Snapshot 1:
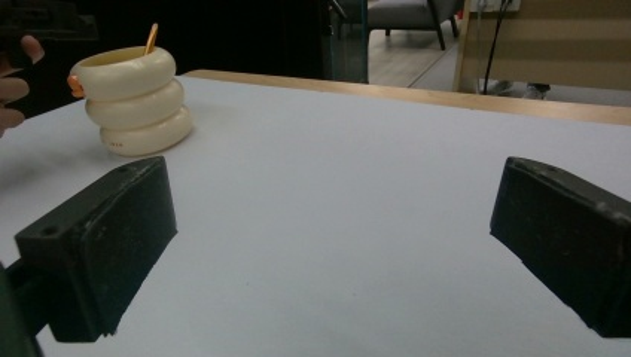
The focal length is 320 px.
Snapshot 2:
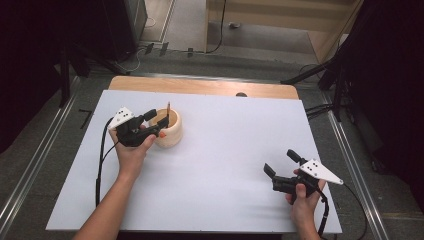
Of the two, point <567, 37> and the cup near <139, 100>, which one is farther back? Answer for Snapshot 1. Point <567, 37>.
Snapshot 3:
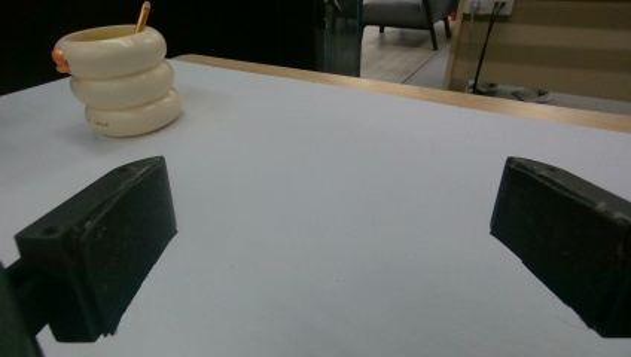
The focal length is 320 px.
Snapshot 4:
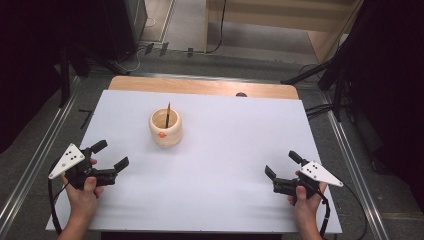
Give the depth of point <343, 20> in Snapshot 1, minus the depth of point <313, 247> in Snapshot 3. 151.2 centimetres.
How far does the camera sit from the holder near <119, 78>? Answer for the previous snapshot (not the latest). 31.4 centimetres.
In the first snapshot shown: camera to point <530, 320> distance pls 16.1 centimetres.
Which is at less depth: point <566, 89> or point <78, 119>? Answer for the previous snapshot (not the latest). Point <78, 119>.
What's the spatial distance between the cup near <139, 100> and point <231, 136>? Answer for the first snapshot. 10.2 centimetres.
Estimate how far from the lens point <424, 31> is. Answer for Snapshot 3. 380.3 centimetres.
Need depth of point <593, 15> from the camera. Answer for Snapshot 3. 110.4 centimetres.
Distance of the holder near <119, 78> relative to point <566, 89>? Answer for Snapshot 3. 152.7 centimetres.
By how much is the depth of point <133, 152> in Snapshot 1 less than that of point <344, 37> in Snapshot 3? 155.2 centimetres.
